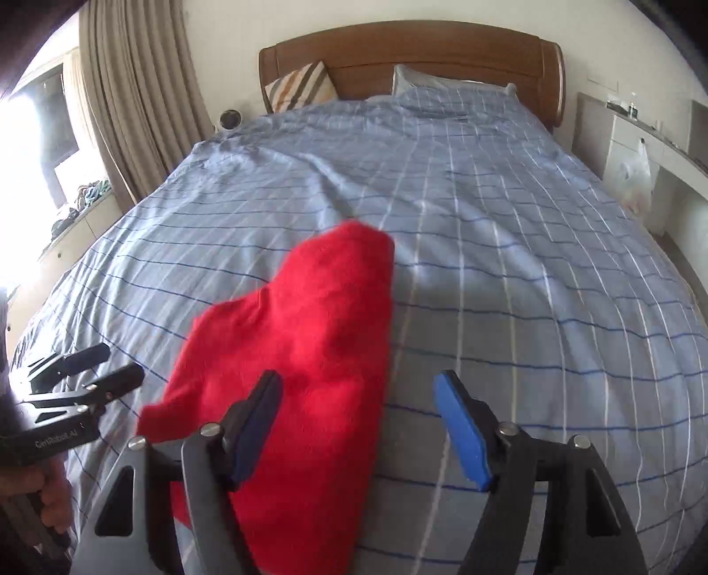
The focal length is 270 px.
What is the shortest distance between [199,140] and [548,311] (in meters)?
2.441

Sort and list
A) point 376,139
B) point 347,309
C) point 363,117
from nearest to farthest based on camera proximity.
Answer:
point 347,309 → point 376,139 → point 363,117

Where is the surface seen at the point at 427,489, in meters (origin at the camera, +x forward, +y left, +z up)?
(0.135, -0.043, -0.114)

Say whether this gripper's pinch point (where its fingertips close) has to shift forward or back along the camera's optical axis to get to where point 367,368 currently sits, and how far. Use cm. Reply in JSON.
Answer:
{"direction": "forward", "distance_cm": 3.6}

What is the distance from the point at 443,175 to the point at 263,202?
32.6cm

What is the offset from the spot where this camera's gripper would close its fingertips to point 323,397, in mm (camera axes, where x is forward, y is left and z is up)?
(29, 22, -21)

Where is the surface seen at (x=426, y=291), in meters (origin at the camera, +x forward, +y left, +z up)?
(0.247, -0.064, 0.011)

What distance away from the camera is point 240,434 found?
69mm

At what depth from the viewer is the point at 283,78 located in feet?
3.718

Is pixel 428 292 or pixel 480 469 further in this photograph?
pixel 428 292

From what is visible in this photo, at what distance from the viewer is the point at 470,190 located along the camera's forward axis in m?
0.386

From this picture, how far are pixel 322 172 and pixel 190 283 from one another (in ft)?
1.125

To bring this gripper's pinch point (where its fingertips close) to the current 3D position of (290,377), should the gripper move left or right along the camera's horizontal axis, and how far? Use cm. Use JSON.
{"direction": "left", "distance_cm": 4.6}

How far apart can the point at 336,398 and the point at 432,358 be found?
0.085 meters

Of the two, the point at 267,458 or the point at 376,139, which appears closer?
the point at 267,458

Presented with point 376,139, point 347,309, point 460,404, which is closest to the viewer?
point 460,404

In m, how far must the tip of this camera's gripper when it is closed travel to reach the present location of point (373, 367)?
0.039

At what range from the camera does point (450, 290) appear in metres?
0.244

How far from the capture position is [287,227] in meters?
0.364

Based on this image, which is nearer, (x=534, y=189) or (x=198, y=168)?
(x=534, y=189)

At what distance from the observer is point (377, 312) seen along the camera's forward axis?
0.618 ft

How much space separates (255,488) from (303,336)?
106 millimetres

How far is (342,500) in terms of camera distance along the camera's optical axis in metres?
0.118

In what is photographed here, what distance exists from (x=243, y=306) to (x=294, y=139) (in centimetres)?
76.8

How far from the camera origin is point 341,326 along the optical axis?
0.570 feet

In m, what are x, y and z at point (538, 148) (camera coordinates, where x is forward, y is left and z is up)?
(0.581, -0.538, 0.461)

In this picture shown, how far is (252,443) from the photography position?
0.075 metres
